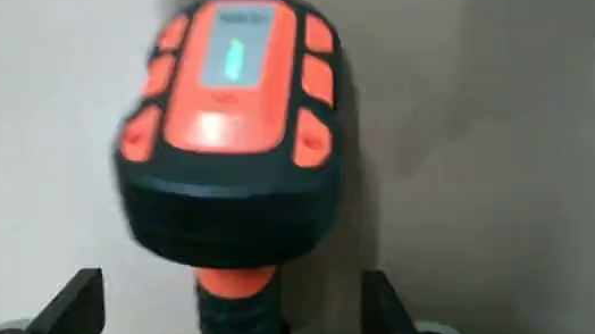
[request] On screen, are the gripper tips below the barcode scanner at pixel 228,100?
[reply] yes
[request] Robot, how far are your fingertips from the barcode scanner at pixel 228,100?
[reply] about 2.7 in
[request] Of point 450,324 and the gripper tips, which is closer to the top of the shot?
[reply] the gripper tips
